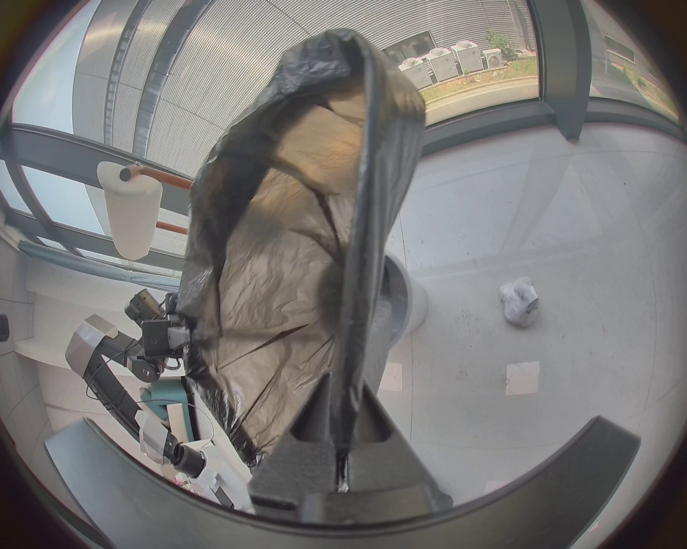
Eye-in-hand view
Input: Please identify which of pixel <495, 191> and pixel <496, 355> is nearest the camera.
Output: Pixel <496, 355> is closer.
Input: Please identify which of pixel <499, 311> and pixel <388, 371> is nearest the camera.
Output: Pixel <499, 311> is closer.
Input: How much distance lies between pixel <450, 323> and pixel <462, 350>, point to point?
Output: About 8 centimeters.
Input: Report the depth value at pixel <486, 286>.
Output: I'd estimate 40 centimeters.
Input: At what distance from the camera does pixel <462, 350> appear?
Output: 41 centimeters, roughly.
